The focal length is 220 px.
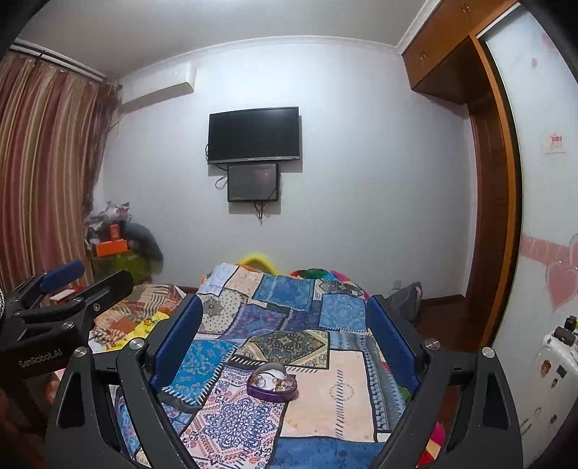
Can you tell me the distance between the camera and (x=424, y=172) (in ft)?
5.18

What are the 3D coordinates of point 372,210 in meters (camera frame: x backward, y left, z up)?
(-1.674, -0.731, 0.226)

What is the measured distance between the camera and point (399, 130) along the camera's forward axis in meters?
1.54

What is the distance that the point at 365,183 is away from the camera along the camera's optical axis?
1644mm

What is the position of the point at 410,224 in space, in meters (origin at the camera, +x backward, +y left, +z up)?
(-1.663, -1.095, 0.123)

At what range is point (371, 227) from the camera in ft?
5.57

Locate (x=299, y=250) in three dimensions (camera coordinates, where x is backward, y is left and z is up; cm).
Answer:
(-177.3, -14.5, -9.7)

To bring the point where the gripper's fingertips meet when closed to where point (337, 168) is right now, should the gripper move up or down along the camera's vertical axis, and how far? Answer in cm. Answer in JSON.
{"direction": "up", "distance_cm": 58.5}

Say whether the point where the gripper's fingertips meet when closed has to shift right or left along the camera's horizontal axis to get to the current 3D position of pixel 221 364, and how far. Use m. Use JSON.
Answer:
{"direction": "left", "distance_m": 0.145}

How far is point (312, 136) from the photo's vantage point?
1.62 m

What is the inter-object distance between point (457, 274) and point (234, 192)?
2.22m

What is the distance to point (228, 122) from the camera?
1.58m

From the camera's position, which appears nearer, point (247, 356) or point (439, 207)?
point (247, 356)

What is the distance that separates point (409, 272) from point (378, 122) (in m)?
1.32

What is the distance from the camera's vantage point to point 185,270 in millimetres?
1874

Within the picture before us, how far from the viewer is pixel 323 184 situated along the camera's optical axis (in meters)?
1.68

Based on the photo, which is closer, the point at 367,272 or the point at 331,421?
the point at 331,421

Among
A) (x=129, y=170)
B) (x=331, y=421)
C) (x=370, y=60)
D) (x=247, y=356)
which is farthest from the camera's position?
(x=129, y=170)

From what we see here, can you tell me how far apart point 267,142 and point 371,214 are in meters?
0.99

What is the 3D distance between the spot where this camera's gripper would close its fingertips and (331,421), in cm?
34.0

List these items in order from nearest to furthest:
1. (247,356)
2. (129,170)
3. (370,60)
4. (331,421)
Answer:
(331,421), (247,356), (370,60), (129,170)

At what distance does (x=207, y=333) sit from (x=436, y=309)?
6.749ft

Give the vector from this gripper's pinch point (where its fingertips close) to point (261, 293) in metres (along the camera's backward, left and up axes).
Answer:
(-0.867, 0.092, -0.211)

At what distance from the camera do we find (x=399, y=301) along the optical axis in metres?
1.50

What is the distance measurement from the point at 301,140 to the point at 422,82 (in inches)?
48.92

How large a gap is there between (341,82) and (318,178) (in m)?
0.91
